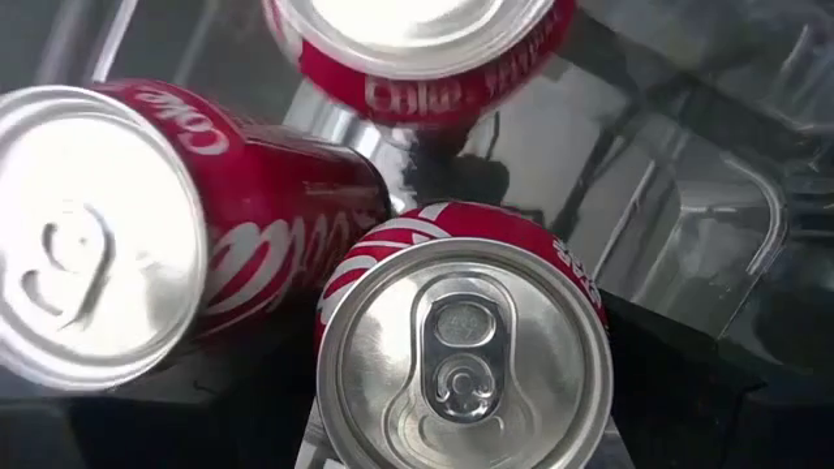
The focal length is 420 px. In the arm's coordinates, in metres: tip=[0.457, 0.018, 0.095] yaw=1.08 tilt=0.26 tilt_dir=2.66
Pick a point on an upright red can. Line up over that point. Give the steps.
Upright red can: pixel (463, 345)
Spot straight below the gripper: (459, 312)
Error right in the image ≈ -0.002 m
Error up in the image ≈ 0.004 m
Image right, in the arm's axes = (cos(yaw), sin(yaw)) = (cos(1.08), sin(1.08)) = (0.471, 0.882)
Image up, in the arm's axes = (-sin(yaw), cos(yaw)) = (-0.882, 0.471)
Move = error right * image right + error up * image up = -0.002 * (0.471, 0.882) + 0.004 * (-0.882, 0.471) = (-0.004, 0.000) m
Goal = tip + move = (0.457, 0.018) + (-0.004, 0.000) = (0.453, 0.018) m
Length of the move = sqrt((-0.004)^2 + 0.000^2) = 0.004 m
Already lined up (within 0.02 m)? 0.004 < 0.02, so yes
